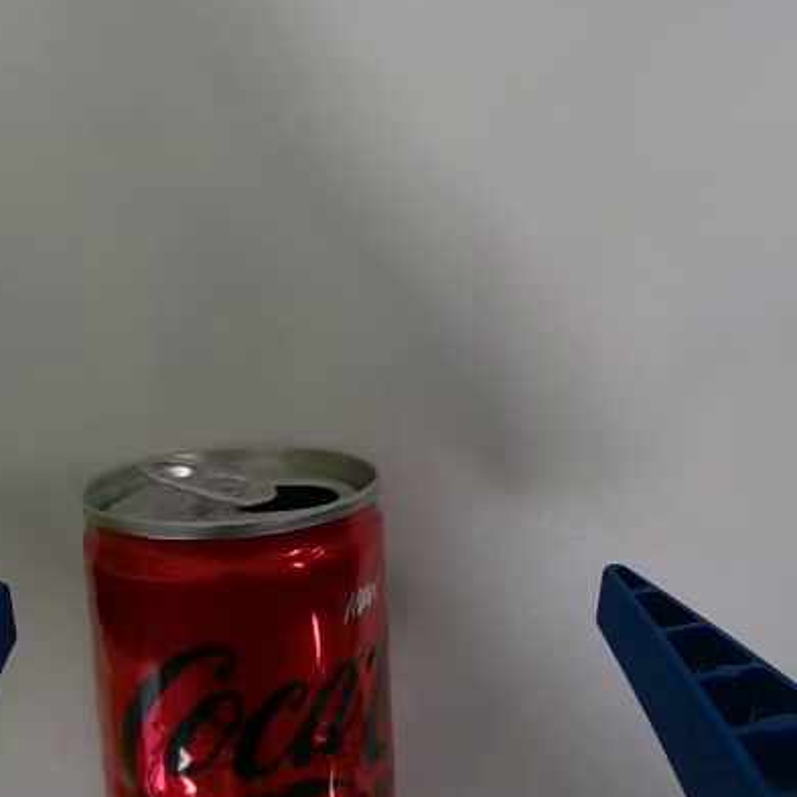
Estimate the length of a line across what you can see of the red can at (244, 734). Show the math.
Actual size ~ 4.8 cm
Edges: (104, 741), (390, 728)
Size in pixels = sqrt((390 - 104)**2 + (741 - 728)**2) = 286 px
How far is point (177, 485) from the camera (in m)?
0.144
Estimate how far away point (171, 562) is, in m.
0.118
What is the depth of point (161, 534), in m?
0.119
